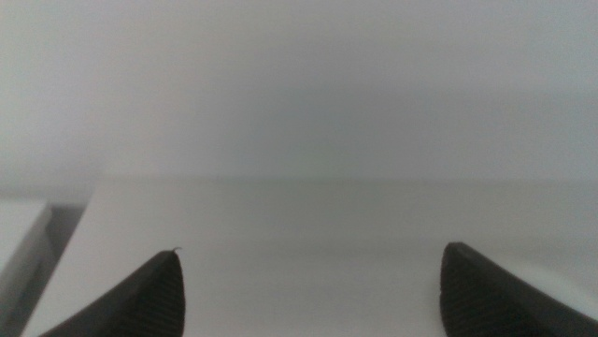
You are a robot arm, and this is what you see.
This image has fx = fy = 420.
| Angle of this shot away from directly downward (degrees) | 58 degrees |
